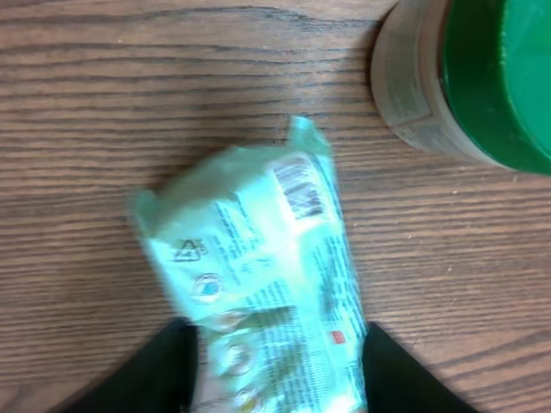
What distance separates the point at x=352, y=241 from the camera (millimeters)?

171 millimeters.

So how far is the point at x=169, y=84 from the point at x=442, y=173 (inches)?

4.8 inches.

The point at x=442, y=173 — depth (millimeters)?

166 millimeters.

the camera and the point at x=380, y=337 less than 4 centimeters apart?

Nope.

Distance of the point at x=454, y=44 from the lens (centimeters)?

8.8 centimeters.

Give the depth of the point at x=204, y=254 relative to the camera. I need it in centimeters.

11.8 centimeters.

